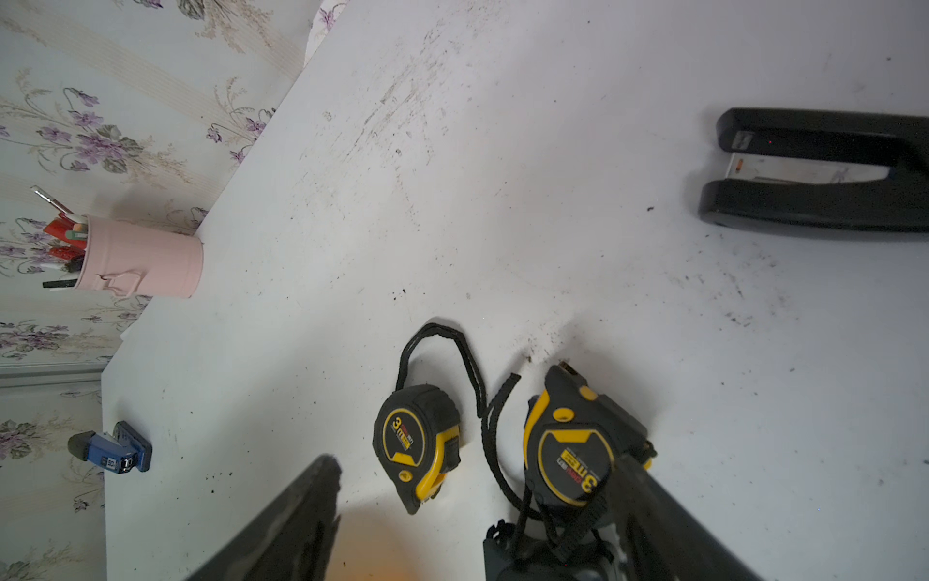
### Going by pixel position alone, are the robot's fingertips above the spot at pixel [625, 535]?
Yep.

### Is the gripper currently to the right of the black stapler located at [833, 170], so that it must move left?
nope

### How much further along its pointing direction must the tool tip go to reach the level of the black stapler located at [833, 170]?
0.084 m or so.

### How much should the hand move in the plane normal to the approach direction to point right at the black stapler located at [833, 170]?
You'd move 0.155 m right and 0.068 m up.

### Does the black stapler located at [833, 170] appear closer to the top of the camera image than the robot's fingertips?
Yep.

